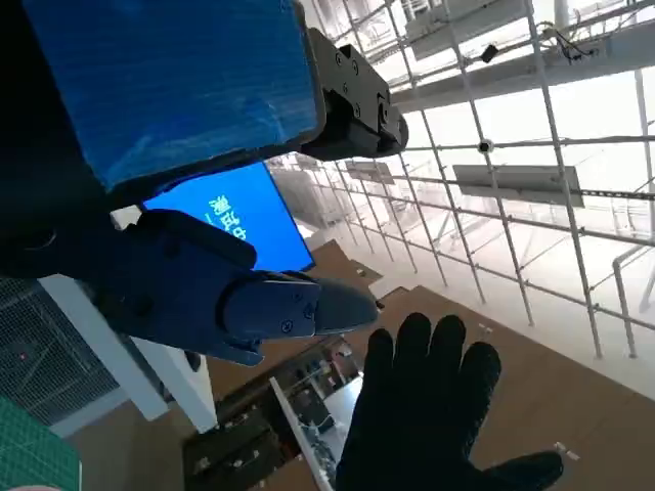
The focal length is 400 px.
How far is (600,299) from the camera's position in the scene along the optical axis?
9.262ft

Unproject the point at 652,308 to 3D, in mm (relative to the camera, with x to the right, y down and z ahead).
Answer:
(2121, 392, 2583)

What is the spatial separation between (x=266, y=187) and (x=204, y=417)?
2.040 ft

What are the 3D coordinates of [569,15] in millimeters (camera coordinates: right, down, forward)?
(1257, -1201, 2053)

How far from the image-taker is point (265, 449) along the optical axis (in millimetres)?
2250

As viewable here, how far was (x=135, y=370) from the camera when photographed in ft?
3.041

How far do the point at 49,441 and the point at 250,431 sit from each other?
2.107 m

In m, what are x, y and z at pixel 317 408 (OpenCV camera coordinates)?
(-0.053, 1.021, 2.545)

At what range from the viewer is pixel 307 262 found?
1.177 meters

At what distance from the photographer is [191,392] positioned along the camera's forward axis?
0.950 m

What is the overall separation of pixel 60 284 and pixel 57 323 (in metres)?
0.349

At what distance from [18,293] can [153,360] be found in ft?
1.623

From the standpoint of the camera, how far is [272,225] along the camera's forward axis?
1.145m

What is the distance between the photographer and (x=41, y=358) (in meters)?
1.111

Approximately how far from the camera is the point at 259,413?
8.095 ft

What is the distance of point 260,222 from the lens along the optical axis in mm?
1132
